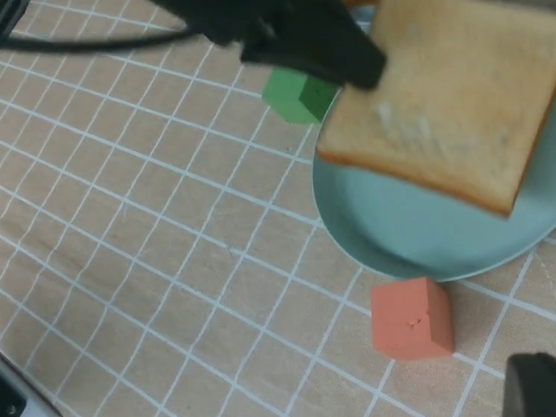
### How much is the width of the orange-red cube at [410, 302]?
about 4.4 centimeters

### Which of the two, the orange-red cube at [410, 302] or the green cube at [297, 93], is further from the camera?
the green cube

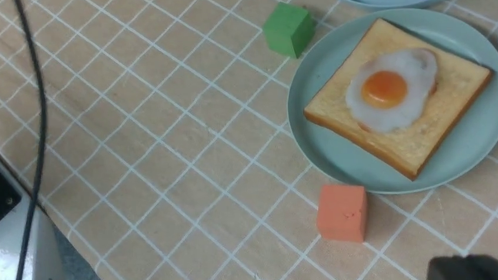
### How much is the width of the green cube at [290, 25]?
about 4.6 centimeters

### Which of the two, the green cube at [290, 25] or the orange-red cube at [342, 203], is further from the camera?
the green cube

